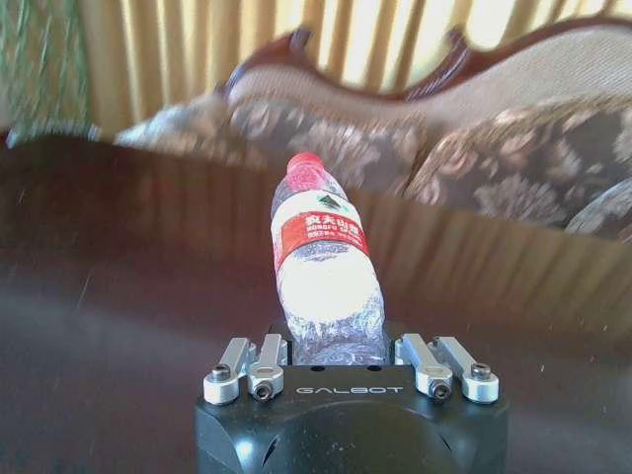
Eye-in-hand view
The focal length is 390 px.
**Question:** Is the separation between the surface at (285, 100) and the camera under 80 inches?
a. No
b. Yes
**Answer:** b

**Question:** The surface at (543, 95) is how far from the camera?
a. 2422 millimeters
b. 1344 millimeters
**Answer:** b

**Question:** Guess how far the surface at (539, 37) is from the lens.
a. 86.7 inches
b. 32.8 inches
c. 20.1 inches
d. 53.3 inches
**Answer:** d

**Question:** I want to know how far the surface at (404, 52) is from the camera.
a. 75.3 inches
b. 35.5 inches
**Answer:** a

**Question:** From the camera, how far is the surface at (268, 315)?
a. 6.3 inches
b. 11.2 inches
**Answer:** b

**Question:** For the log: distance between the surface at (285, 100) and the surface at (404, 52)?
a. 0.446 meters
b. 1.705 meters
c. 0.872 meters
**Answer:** c

